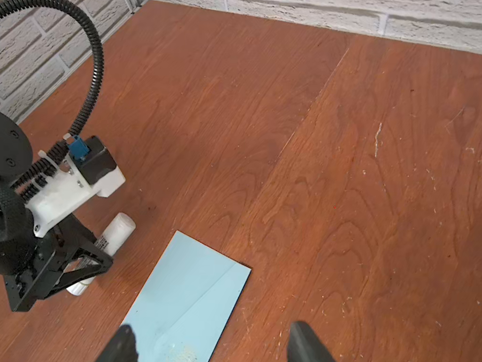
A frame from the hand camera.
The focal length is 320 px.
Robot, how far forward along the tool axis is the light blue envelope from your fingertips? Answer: Approx. 17.9 cm.
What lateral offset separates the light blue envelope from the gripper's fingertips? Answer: That's 3.3 cm left.
